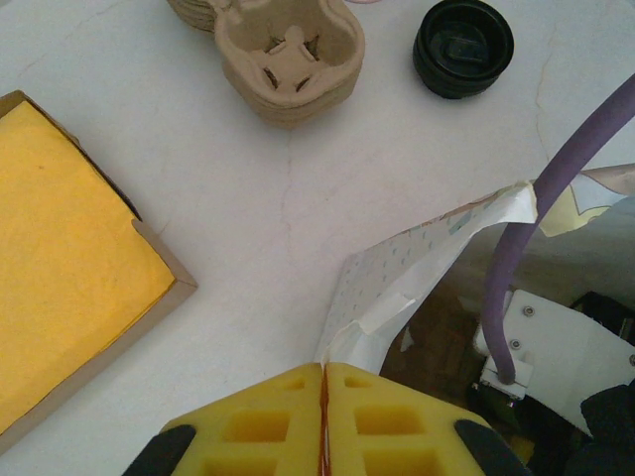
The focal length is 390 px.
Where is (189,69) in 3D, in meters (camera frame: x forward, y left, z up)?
(0.382, 0.127, 0.165)

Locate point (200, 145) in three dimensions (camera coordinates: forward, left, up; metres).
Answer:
(0.367, 0.111, 0.087)

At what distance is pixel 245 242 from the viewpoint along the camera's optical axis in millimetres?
352

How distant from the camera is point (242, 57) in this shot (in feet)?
0.983

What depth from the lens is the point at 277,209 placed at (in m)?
0.360

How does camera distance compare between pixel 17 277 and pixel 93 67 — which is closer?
pixel 17 277

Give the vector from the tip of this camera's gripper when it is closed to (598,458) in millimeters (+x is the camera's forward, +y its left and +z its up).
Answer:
(35, -92, -39)

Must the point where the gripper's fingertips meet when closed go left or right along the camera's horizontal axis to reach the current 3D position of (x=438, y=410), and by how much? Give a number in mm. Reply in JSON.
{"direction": "right", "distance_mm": 19}

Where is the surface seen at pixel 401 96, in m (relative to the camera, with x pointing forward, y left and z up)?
(0.391, -0.084, 0.142)

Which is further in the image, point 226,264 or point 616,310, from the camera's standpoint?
point 226,264

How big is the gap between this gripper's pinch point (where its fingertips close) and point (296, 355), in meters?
0.251

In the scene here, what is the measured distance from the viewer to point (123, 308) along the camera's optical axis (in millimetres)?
309

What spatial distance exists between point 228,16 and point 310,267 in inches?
8.53

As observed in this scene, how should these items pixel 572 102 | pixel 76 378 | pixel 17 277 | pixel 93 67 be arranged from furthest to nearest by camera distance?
pixel 572 102, pixel 93 67, pixel 17 277, pixel 76 378

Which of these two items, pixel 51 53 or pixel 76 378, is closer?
pixel 76 378

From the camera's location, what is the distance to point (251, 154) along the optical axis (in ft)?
1.209

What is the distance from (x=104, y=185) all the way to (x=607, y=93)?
1.657ft

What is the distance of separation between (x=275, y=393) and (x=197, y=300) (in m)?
0.282

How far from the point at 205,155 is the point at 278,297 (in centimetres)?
15.0

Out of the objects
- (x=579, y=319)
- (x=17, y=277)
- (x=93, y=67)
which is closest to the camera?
(x=579, y=319)

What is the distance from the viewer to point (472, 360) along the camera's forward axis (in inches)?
11.97

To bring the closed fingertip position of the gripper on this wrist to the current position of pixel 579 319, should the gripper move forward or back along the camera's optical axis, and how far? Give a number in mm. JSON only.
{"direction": "forward", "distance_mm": 113}

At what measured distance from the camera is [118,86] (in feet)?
1.227

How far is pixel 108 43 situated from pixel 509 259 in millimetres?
423

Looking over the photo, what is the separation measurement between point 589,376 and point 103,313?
1.078 ft

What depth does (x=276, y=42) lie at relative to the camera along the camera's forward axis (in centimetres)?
34.6

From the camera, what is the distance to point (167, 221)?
35.1 centimetres
